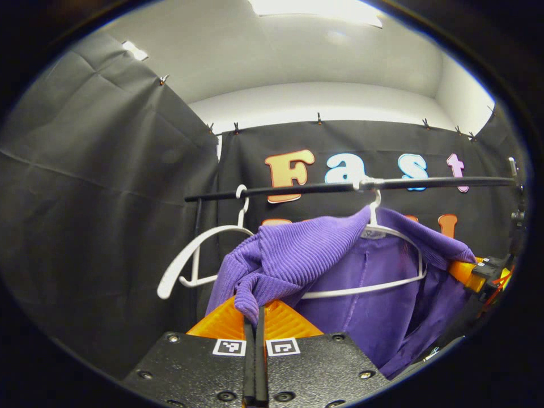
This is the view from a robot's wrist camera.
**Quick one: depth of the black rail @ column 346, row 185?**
276 mm.

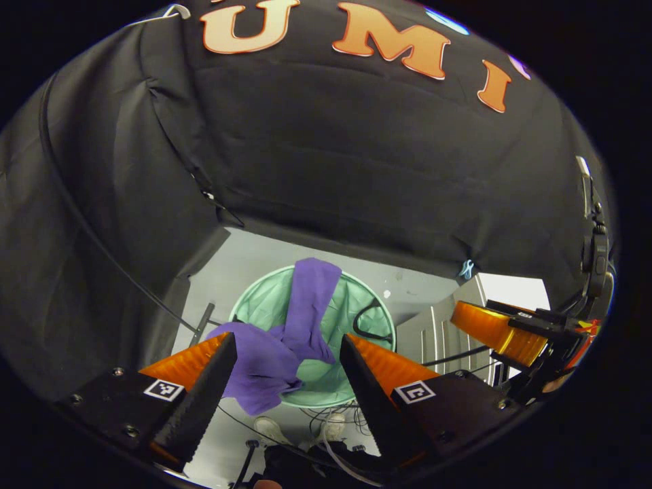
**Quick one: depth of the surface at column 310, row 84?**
355 mm.

